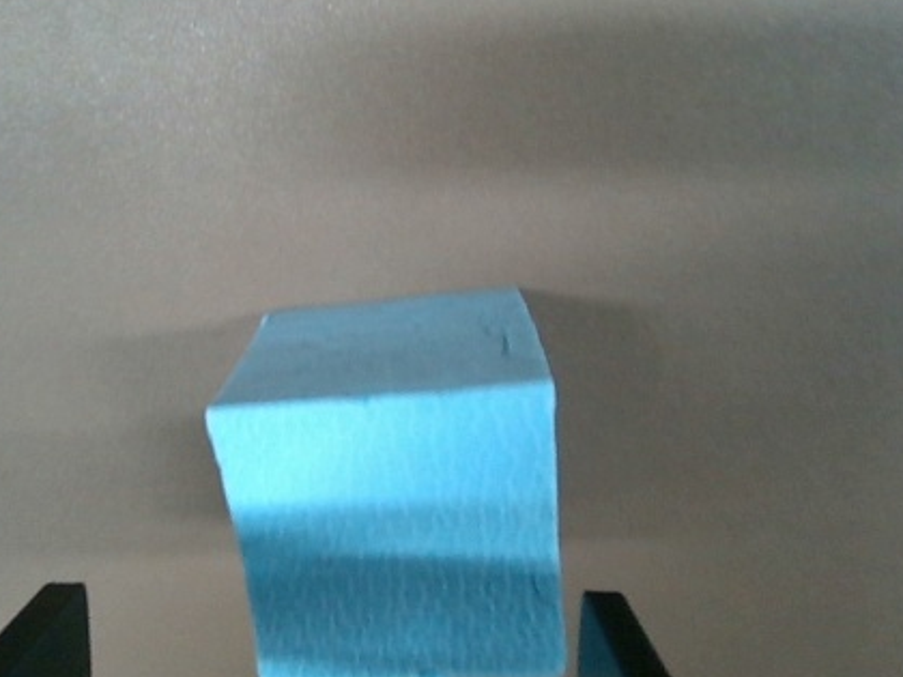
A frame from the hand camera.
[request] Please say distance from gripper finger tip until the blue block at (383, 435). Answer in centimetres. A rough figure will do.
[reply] 5
